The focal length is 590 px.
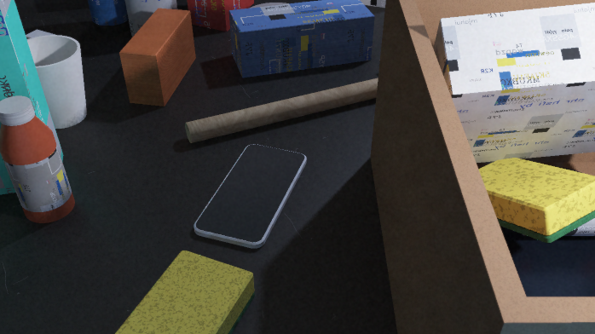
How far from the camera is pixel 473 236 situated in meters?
0.283

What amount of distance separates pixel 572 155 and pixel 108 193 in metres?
0.519

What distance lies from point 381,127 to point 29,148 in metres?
0.335

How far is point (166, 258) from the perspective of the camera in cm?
56.5

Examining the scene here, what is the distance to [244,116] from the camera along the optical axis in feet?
2.346

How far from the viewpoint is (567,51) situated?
0.420m

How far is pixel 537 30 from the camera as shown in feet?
1.403

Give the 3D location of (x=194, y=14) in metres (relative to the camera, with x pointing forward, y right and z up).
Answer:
(0.951, -0.162, 0.240)

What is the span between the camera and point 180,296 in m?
0.490

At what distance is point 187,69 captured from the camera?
2.774 feet

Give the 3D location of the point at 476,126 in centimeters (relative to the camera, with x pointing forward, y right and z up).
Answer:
(47.6, 14.5, 3.3)

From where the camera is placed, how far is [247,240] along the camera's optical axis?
0.572m

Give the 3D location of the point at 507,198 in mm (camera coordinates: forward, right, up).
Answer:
(482, 173, -26)

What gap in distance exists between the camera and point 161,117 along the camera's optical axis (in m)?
0.755
